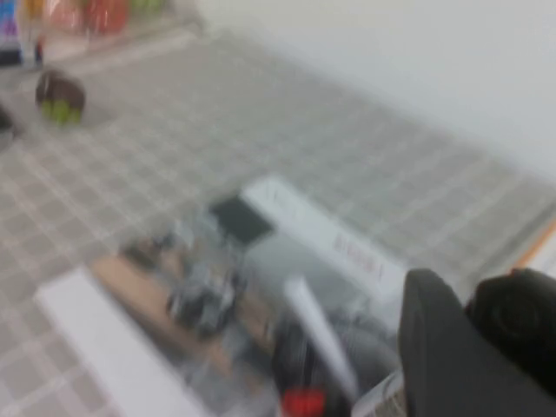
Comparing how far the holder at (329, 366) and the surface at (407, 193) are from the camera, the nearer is the holder at (329, 366).
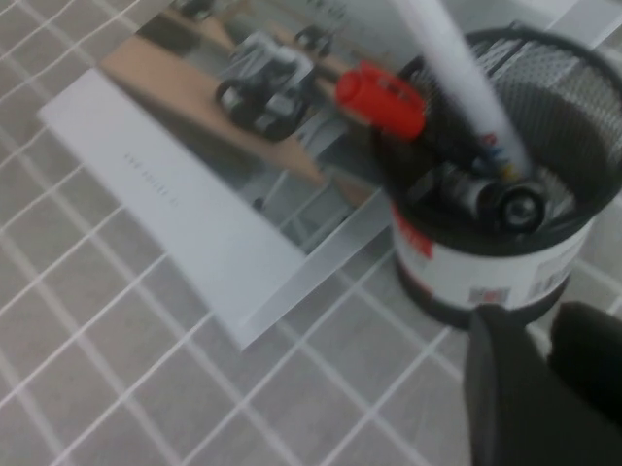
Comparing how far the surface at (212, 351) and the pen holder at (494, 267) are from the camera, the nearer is the pen holder at (494, 267).
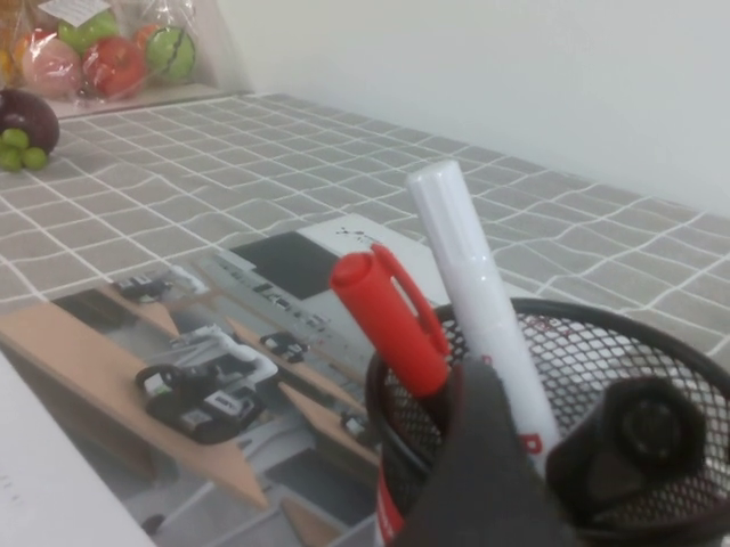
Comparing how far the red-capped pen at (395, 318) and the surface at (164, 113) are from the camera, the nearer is the red-capped pen at (395, 318).
